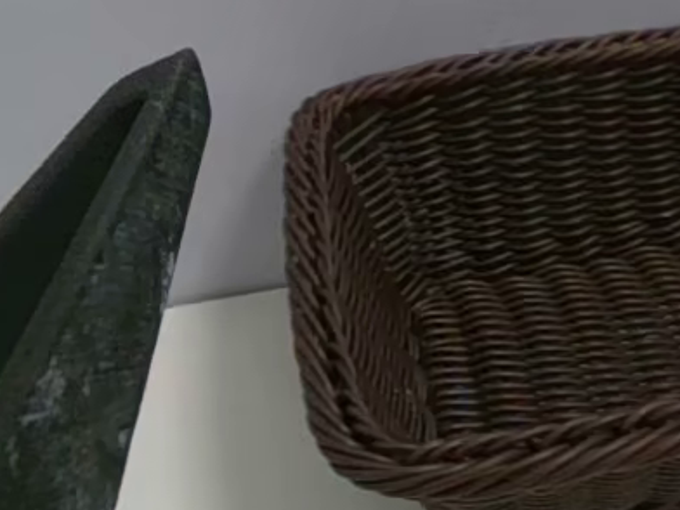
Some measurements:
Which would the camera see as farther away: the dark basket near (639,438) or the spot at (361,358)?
spot at (361,358)
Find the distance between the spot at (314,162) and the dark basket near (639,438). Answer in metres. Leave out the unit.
0.167
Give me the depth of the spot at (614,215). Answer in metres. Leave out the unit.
0.488
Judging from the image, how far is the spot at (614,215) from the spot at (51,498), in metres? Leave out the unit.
0.429
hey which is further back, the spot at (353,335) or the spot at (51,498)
spot at (353,335)
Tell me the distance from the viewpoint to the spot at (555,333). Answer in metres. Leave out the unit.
0.465
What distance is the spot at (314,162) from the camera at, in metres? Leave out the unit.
0.425
